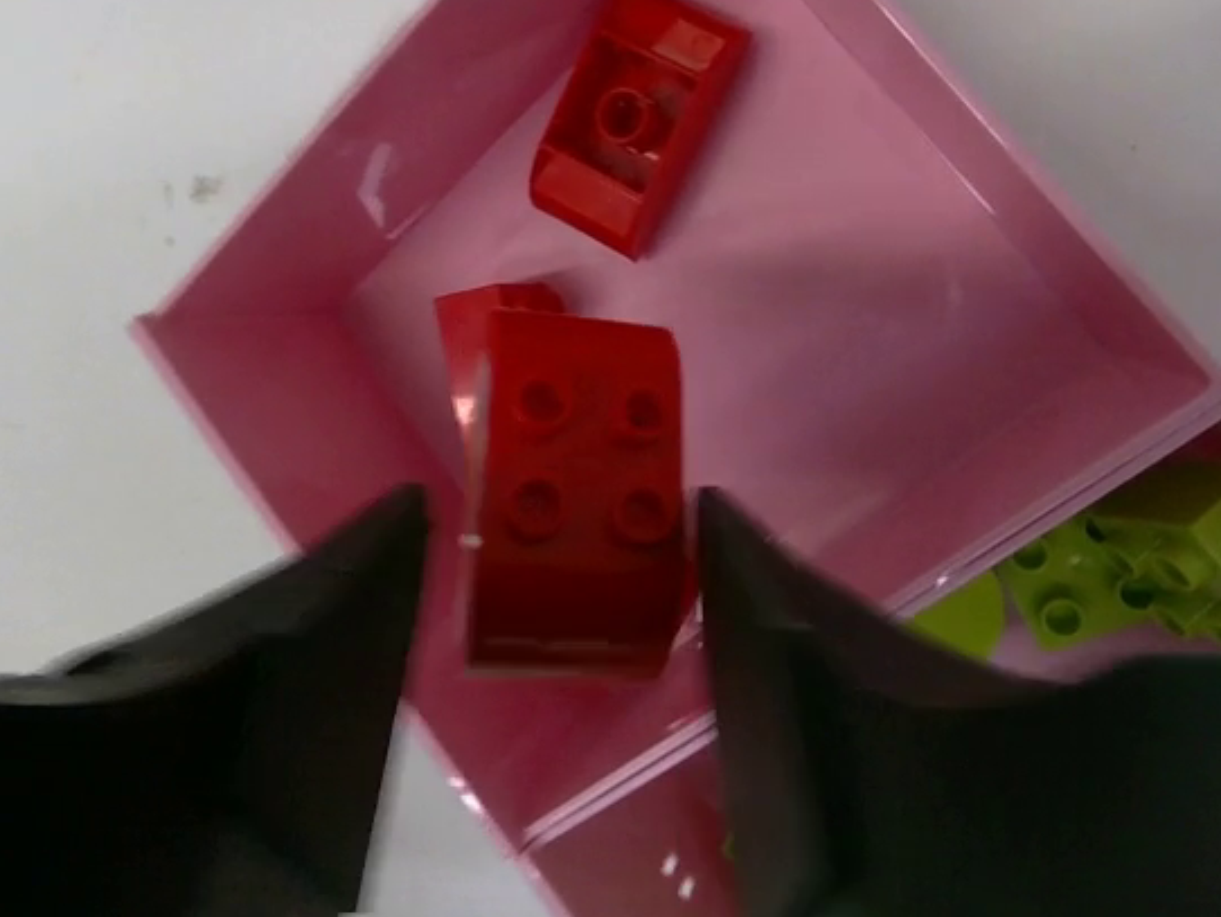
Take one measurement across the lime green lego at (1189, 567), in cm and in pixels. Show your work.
Actual size ≈ 3.4 cm
Edge pixels: (1189, 463), (1189, 634)
Apparent size = 634 - 463 = 171 px
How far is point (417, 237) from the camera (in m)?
0.258
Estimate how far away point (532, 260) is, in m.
0.247
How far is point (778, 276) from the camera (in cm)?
22.6
